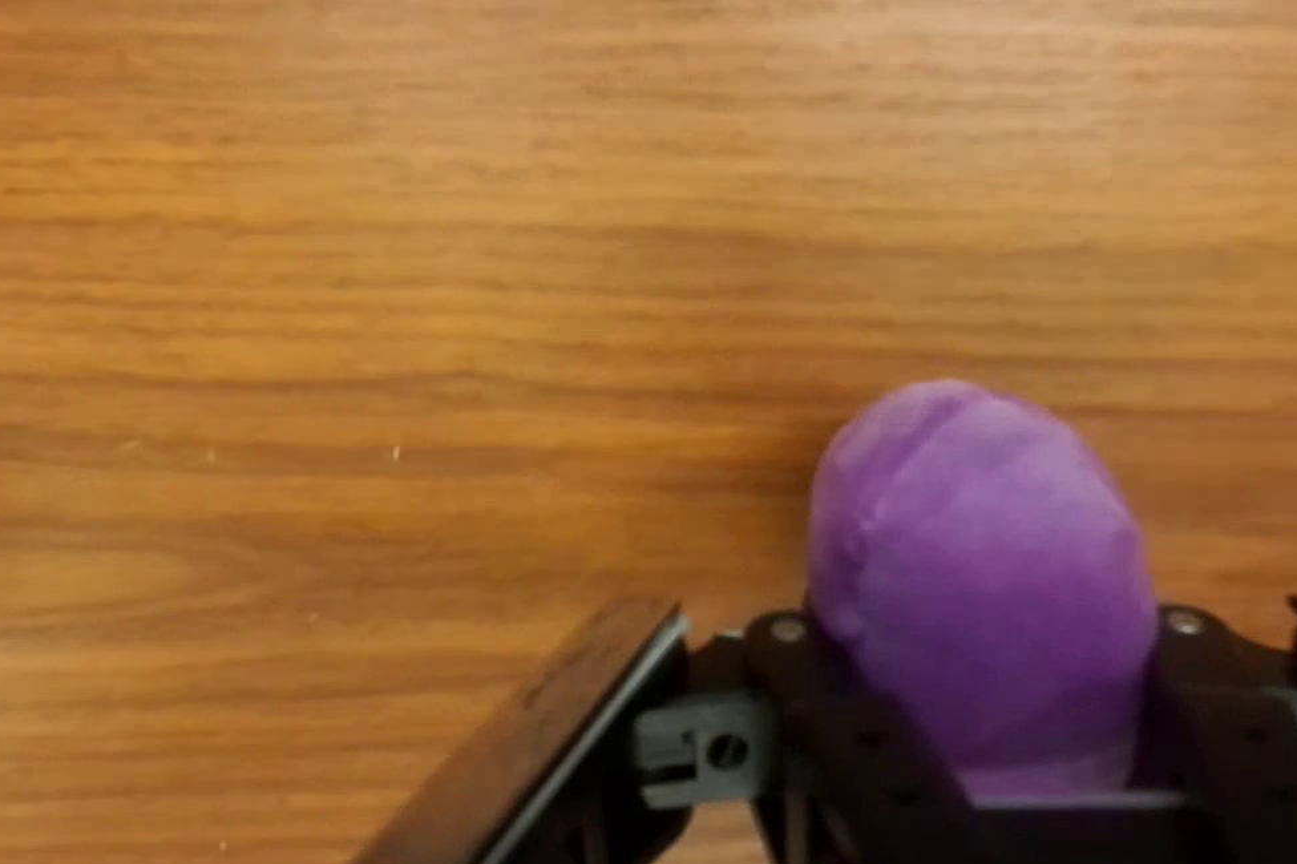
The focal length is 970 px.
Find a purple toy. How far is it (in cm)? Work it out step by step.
Pixel: (981, 596)
Opposite edges: (859, 416), (1132, 753)
Size in pixels = sqrt((1132 - 859)^2 + (753 - 416)^2) = 434 px
Physical size: about 5.7 cm
Distance from the camera = focal length * physical size / size in pixels = 970 * 5.7 / 434 = 12.7 cm
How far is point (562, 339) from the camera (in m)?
0.174
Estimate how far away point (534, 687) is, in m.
0.115
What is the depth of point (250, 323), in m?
0.172
